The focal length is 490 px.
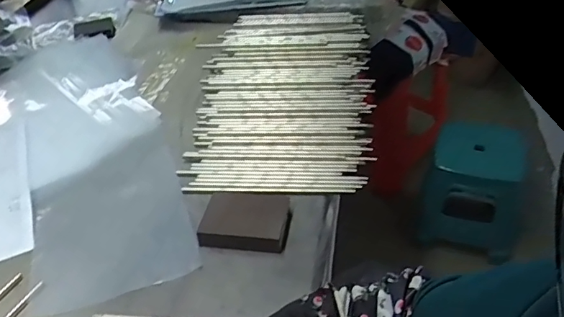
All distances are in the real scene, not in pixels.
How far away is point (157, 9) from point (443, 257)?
111.2cm

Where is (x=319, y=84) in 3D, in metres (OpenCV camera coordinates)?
(0.062, -0.120, 0.796)

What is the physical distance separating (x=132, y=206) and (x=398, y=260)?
1.042m

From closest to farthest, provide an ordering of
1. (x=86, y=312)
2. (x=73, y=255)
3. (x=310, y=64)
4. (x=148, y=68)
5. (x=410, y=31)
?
(x=86, y=312) < (x=73, y=255) < (x=310, y=64) < (x=148, y=68) < (x=410, y=31)

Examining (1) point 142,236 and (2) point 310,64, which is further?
(2) point 310,64

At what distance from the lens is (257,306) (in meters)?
0.514

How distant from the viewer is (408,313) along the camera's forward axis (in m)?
0.315

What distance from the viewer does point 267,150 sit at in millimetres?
707

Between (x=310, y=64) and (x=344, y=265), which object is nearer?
(x=310, y=64)

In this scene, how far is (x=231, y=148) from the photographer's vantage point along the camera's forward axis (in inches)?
28.25

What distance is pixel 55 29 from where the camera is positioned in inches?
43.29

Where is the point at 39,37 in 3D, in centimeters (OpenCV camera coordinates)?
(-53.7, -26.6, 107.9)

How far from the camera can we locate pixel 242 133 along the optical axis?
726 millimetres

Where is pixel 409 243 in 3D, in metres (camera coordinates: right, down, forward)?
(0.392, 0.260, 1.498)

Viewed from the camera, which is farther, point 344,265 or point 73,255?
point 344,265

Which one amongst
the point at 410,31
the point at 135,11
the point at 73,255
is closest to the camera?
the point at 73,255

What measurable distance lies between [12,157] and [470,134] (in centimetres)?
126.3

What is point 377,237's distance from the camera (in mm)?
1436

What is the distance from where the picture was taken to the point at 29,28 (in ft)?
3.705

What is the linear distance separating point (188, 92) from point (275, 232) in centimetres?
36.5

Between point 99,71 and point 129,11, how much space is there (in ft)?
1.015

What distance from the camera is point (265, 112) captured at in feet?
2.515

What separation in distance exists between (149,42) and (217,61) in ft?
0.964
